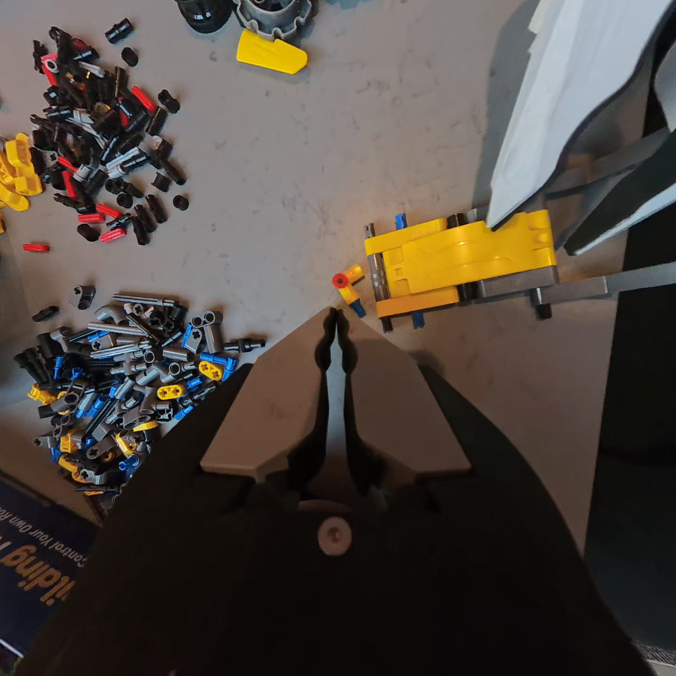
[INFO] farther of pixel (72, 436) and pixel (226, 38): Pixel (72, 436)
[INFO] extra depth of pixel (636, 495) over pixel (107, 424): 0.054 m
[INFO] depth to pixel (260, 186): 0.157 m
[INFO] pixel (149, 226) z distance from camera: 0.167 m
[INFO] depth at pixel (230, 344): 0.162 m
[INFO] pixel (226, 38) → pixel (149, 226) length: 0.110 m
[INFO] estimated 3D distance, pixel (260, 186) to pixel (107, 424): 0.174 m
